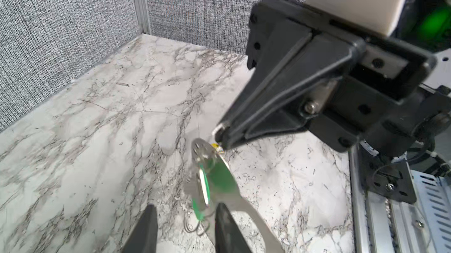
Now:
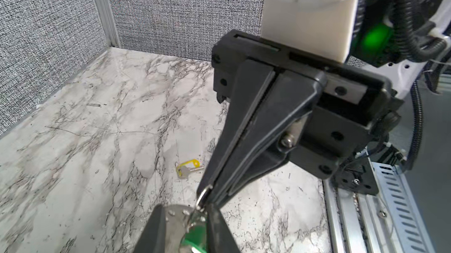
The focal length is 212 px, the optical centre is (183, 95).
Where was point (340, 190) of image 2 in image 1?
[371, 193]
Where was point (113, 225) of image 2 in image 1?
[132, 192]
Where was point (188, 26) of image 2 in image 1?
[220, 17]
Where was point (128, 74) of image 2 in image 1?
[156, 59]
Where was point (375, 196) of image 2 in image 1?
[412, 205]
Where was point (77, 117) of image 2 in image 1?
[106, 94]
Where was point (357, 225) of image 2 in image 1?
[387, 232]
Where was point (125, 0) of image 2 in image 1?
out of view
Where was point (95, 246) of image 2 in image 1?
[115, 208]
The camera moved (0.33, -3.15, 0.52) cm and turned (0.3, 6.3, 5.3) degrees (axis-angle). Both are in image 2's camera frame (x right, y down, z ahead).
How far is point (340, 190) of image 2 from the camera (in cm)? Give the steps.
In image 1: (371, 193)
Lens distortion: small, but non-square pixels can throw off triangulation
Estimated depth ≈ 38.0 cm
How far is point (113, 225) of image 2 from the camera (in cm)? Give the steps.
In image 1: (132, 192)
Lens distortion: small, but non-square pixels can throw off triangulation
Estimated depth ≈ 35.6 cm
